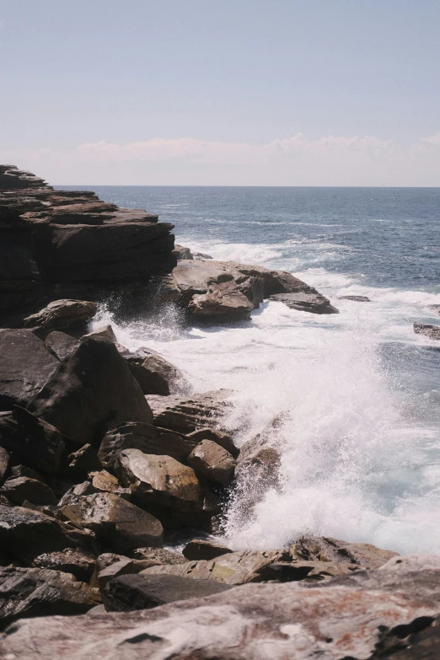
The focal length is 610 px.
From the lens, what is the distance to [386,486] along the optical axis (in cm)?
1115

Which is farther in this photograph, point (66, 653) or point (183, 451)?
point (183, 451)

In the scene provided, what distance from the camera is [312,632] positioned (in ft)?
7.70

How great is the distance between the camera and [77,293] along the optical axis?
71.7 ft

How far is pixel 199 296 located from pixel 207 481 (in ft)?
45.2

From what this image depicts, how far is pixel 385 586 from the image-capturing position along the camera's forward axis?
8.67 feet

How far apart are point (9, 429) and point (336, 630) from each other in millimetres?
8711

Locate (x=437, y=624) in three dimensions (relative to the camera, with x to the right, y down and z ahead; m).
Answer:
(0.85, 1.15, 2.38)

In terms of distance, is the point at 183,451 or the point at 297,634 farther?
the point at 183,451

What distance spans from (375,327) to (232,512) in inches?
631

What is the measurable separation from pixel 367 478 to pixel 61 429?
225 inches

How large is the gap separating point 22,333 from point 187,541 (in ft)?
19.6

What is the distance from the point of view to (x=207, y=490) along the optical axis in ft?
34.2

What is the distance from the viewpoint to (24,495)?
347 inches

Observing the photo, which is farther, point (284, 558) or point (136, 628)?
point (284, 558)

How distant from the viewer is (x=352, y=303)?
29484mm

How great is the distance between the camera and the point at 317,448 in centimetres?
1228

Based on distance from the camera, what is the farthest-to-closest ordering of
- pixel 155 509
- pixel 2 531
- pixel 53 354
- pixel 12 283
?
1. pixel 12 283
2. pixel 53 354
3. pixel 155 509
4. pixel 2 531

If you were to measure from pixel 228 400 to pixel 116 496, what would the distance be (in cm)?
503

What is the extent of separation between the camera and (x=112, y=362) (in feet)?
37.7

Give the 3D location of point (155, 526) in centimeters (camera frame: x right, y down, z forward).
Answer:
(-91, 278, 862)

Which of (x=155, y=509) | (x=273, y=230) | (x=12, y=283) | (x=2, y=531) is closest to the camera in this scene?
(x=2, y=531)

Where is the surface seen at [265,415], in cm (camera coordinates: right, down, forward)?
(100, 187, 1324)
